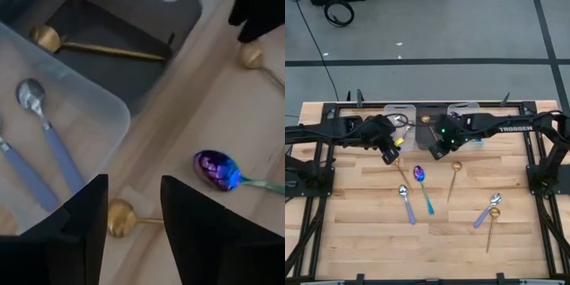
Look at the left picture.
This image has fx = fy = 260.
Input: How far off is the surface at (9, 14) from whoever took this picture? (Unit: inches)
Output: Somewhere near 11.0in.
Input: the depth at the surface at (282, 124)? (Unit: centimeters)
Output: 33.0cm or so.
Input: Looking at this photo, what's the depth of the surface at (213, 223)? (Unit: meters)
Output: That's 0.068m.
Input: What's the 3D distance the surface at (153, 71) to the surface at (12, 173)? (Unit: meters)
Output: About 0.215m, straight-line.
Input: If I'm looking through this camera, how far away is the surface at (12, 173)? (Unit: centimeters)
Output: Roughly 28.1cm from the viewpoint.
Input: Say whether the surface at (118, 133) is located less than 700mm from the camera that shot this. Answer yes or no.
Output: Yes
